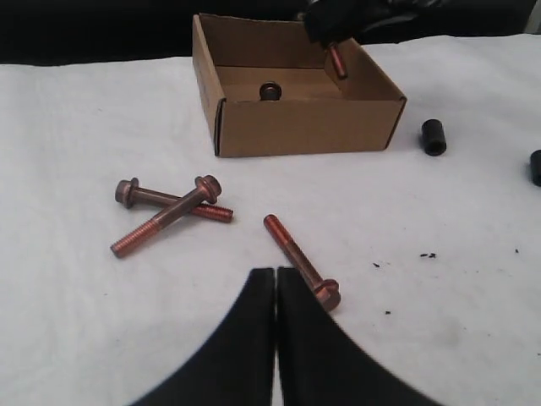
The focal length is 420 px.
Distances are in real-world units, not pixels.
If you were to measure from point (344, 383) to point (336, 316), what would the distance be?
0.170m

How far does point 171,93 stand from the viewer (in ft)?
1.226

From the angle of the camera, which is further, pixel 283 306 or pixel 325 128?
pixel 325 128

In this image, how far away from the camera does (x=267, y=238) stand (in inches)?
10.33

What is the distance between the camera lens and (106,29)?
1.418 feet

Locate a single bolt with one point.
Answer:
[300,261]

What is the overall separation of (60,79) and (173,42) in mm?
143

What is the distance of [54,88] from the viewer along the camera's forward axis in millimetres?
354

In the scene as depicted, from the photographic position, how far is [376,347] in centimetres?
21.8

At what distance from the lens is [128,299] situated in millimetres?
219

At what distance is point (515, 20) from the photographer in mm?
687

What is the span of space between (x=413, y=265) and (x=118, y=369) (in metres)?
0.177

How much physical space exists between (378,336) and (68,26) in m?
0.400

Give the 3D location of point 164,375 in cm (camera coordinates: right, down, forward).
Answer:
(-4.9, 8.7, 19.3)

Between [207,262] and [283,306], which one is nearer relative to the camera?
[283,306]

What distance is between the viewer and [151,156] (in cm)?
30.7

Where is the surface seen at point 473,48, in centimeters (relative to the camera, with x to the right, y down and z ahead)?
(26.9, -18.1, 56.0)

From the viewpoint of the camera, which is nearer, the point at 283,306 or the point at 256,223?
the point at 283,306
